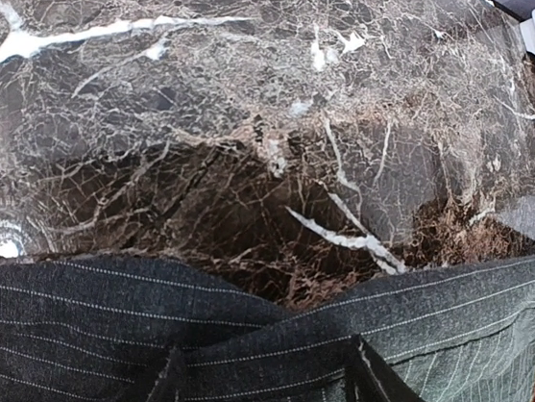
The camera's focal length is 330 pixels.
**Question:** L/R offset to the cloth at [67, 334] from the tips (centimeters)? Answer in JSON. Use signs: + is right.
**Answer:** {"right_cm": -6.9}

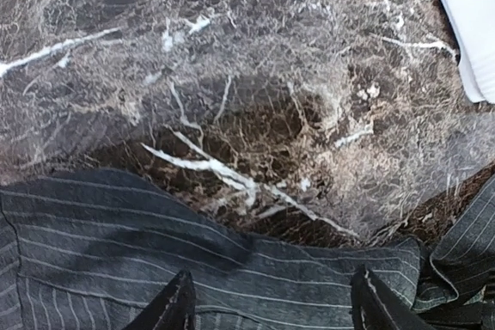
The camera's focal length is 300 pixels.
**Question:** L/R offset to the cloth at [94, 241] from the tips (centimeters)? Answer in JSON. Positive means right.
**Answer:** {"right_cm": -9.9}

